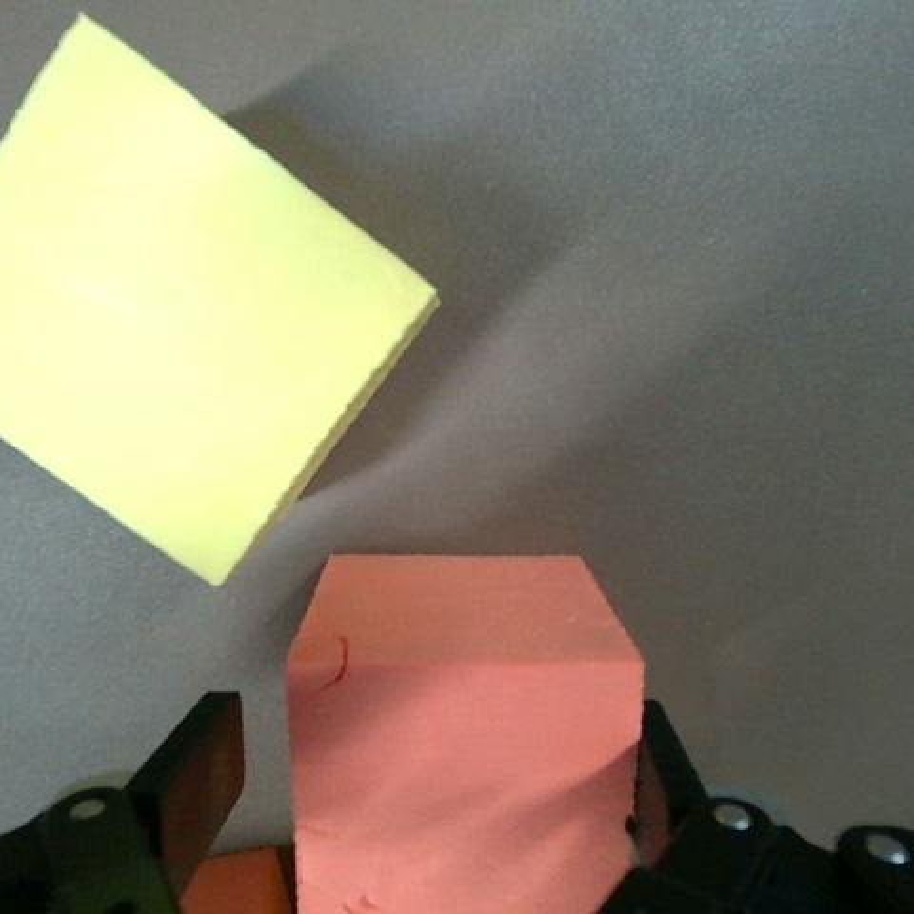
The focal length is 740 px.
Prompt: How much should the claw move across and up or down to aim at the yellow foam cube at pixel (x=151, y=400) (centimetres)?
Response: Left by 4.1 centimetres, then up by 7.6 centimetres

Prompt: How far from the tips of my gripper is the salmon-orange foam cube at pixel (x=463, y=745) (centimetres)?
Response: Roughly 3.8 centimetres

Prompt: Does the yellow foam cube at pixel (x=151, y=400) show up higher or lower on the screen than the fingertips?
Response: Higher

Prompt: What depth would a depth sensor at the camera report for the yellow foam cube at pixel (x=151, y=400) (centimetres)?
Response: Roughly 11.5 centimetres

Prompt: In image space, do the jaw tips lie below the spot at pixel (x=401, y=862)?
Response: No

